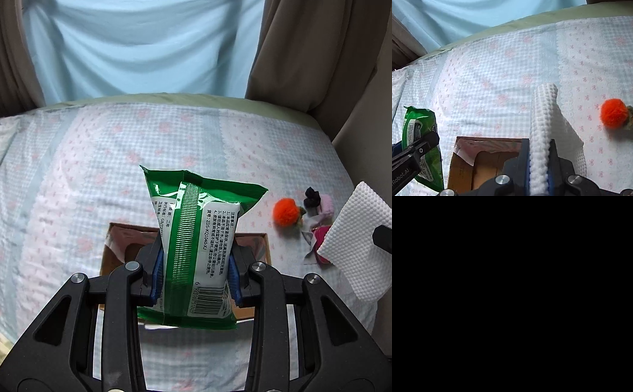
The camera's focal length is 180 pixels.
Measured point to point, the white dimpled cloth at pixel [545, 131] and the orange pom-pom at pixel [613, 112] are 33 cm apart.
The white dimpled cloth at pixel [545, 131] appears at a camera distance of 11 cm.
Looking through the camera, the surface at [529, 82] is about 59 cm away.
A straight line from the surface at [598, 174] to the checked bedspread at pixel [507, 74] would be 45 cm long.
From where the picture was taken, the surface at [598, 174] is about 36 cm away.
